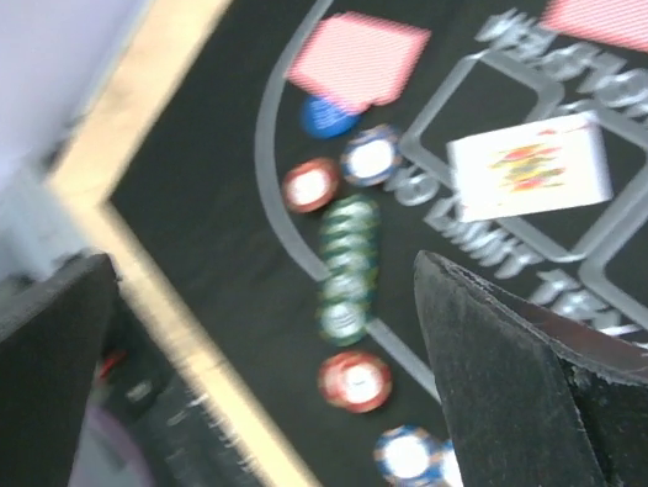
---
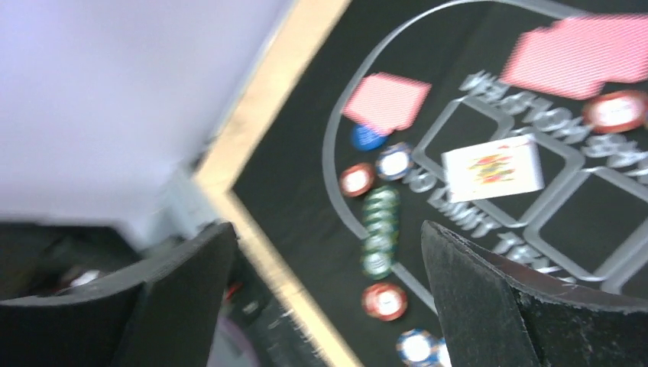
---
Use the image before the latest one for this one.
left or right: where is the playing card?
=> Right
